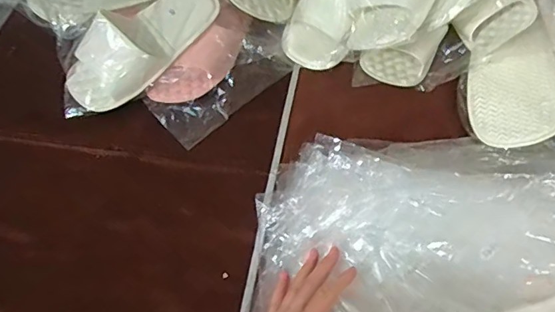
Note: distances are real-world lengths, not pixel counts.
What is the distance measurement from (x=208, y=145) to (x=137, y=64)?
143 mm

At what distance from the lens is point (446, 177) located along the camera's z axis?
0.485 m

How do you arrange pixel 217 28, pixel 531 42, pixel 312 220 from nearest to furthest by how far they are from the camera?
1. pixel 312 220
2. pixel 531 42
3. pixel 217 28

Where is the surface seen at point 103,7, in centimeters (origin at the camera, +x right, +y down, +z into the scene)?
(-23.1, -19.8, 65.3)

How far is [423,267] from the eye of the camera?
1.614ft

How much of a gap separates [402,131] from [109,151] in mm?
386

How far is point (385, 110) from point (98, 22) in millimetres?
392

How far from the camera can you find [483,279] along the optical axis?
1.563ft

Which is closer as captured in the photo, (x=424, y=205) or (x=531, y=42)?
(x=424, y=205)

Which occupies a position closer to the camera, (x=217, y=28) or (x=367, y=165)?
(x=367, y=165)

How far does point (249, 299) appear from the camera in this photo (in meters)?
0.520

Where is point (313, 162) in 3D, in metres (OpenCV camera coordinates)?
(0.041, 0.008, 0.539)

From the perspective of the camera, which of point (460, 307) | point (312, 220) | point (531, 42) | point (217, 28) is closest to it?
point (460, 307)

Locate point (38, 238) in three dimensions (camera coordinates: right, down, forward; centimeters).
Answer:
(-28.2, 9.8, 58.5)

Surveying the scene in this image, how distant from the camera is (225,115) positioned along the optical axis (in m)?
0.652

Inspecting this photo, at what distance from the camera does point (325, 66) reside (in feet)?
2.209

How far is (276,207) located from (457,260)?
203mm

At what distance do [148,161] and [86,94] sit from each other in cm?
13.6

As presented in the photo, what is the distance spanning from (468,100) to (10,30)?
69.4 cm

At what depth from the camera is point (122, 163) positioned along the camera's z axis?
24.44 inches

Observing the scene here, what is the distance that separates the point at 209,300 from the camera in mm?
526

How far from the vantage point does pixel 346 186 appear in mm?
506

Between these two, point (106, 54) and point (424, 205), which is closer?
point (424, 205)
